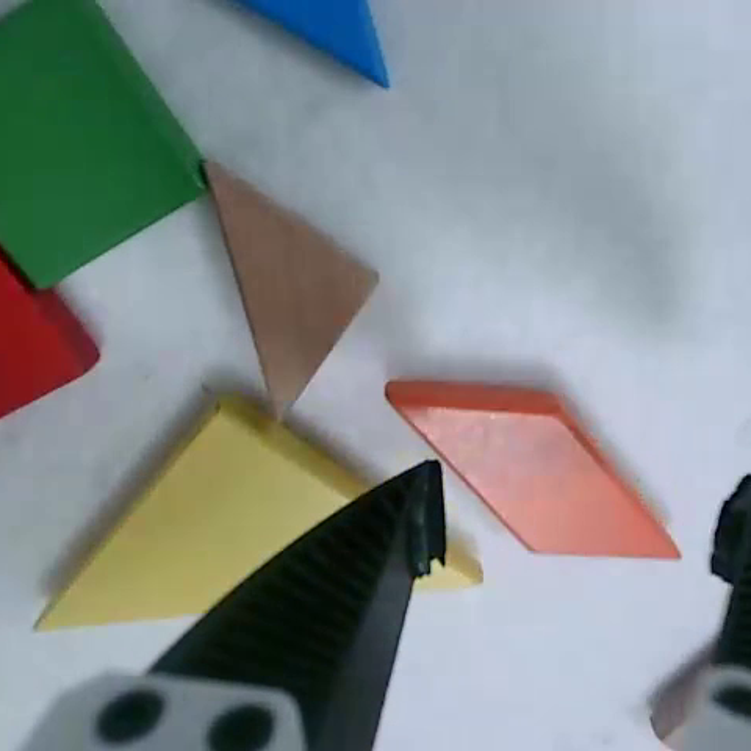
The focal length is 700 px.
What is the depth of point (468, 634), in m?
0.179
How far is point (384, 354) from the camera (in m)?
0.142
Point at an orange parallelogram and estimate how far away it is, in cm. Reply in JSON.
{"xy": [531, 467], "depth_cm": 16.1}
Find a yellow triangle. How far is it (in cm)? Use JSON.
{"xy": [222, 510], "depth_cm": 14.9}
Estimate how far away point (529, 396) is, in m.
0.154
